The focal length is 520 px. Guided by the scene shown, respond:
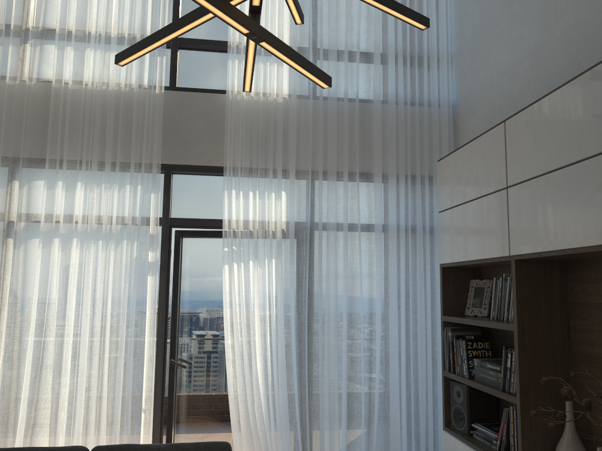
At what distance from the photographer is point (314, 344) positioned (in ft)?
13.4

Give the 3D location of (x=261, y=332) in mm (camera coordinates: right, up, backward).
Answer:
(-295, -794, -3882)

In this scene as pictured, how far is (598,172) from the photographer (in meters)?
2.23

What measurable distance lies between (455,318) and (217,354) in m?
1.95

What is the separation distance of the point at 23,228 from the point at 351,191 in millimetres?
2531

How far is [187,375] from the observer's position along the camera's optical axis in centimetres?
431

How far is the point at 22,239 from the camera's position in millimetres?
3849

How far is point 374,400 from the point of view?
4019mm

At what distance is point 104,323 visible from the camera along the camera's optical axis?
155 inches

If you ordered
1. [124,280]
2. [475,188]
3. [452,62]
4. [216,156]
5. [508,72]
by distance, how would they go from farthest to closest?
[452,62] > [216,156] > [124,280] > [508,72] > [475,188]

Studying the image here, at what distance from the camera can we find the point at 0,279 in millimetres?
3790

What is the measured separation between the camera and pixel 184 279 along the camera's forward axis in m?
4.41

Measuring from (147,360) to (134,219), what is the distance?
105cm

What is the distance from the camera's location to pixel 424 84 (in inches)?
174

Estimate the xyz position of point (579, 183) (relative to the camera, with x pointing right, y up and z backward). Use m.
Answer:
(1.26, 0.19, -2.35)

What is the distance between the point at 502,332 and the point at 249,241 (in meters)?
1.98

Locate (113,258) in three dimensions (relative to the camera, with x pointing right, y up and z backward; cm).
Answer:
(-139, -25, -388)

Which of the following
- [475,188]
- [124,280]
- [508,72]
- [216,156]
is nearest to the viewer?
[475,188]

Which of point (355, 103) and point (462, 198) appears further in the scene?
point (355, 103)

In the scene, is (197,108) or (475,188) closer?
(475,188)

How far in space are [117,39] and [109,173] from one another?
108cm

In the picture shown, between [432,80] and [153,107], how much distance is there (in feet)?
7.69

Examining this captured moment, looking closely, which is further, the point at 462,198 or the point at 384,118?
the point at 384,118
